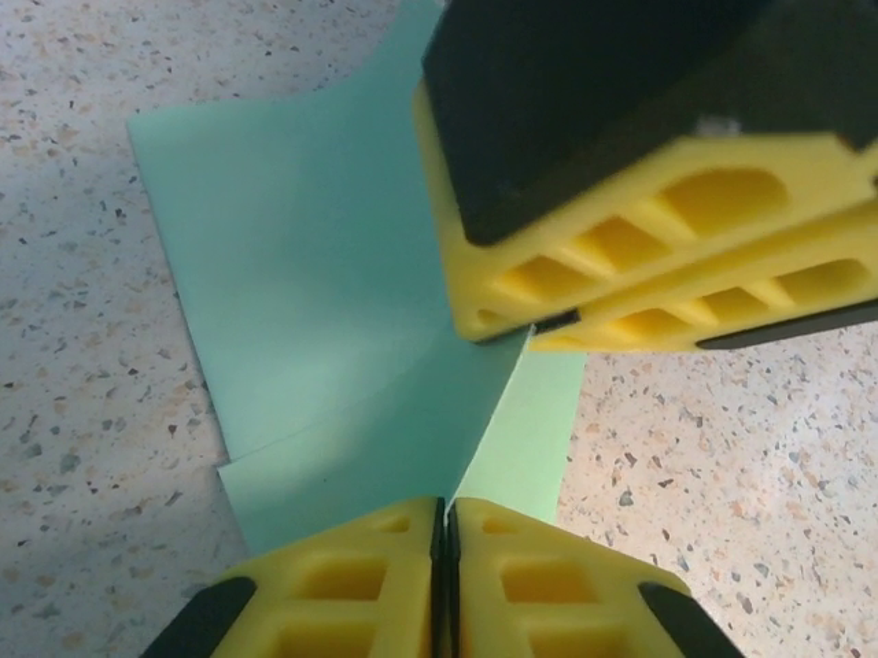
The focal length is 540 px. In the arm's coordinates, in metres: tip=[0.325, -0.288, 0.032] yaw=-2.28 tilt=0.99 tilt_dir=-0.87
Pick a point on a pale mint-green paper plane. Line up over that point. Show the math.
Pale mint-green paper plane: pixel (317, 274)
Going straight down, the gripper lands at: (422, 539)
Offset right in the image ≈ -0.028 m
Offset up in the image ≈ 0.060 m
Image right, in the arm's axes = (cos(yaw), sin(yaw)) = (cos(-2.28), sin(-2.28)) = (-0.651, -0.759)
Image up, in the arm's axes = (-sin(yaw), cos(yaw)) = (0.759, -0.651)
Move = offset right × image right + offset up × image up = -0.028 × (-0.651, -0.759) + 0.060 × (0.759, -0.651) = (0.064, -0.018) m
New position = tip + move = (0.325, -0.288) + (0.064, -0.018) = (0.389, -0.306) m
Length of the move = √(0.064² + (-0.018)²) = 0.066 m
Already lined up (within 0.02 m)? 0.066 ≥ 0.02, so no
